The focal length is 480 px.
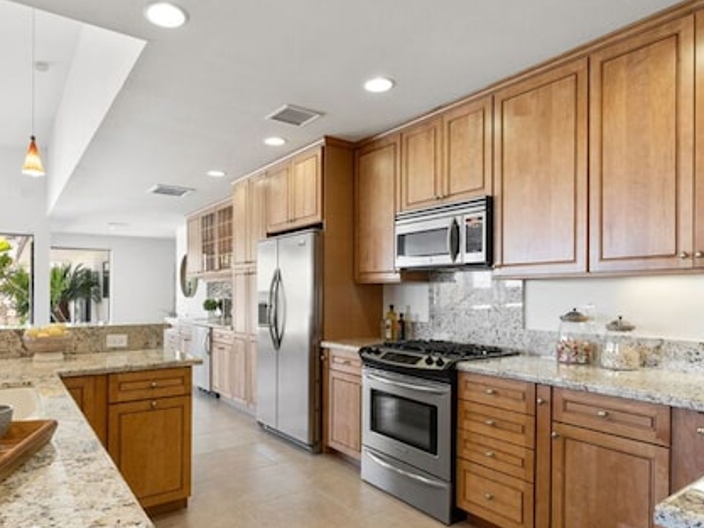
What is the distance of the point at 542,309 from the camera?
9.77 ft

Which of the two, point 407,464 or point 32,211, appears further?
point 32,211

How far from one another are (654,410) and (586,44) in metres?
1.72

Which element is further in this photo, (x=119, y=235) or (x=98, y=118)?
(x=119, y=235)

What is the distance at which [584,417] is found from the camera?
2.11 m

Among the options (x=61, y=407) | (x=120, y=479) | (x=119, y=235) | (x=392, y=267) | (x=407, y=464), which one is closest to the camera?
(x=120, y=479)

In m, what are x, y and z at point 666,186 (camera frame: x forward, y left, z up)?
(2.21, -1.35, 0.33)

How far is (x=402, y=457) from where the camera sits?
286 centimetres

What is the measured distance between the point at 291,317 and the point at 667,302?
8.19 feet

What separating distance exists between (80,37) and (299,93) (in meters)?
2.32

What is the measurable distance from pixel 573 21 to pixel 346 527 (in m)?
2.71

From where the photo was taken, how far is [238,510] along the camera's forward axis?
2.68 meters

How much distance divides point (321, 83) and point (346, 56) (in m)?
0.34

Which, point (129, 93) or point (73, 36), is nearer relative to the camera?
point (129, 93)

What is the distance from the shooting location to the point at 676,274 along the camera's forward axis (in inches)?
93.0

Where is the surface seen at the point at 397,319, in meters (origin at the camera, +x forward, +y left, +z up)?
(3.85, -0.35, -0.46)

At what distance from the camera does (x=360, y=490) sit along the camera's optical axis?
3014 mm

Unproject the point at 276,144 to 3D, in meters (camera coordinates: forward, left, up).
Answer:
(3.89, 0.62, 0.95)

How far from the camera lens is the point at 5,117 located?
213 inches

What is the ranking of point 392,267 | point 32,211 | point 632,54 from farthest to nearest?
point 32,211
point 392,267
point 632,54

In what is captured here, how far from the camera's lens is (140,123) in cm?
334

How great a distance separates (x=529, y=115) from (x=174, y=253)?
28.6 ft

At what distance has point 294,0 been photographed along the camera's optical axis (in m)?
2.05
